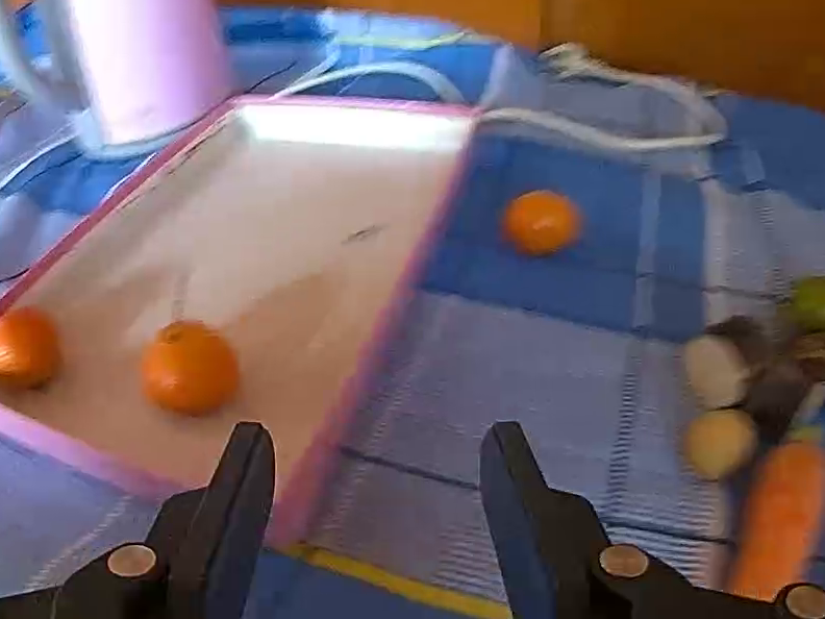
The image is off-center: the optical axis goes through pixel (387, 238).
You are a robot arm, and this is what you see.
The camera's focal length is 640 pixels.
where is the pink kettle relative to the camera? answer as x, y, z in cm, using x right, y down, z forward.

-17.5, -18.1, 40.1

Identify the carrot and give its position relative to the camera as x, y, z in cm, using the axes x right, y down, z forward.

15.0, 7.4, 18.4

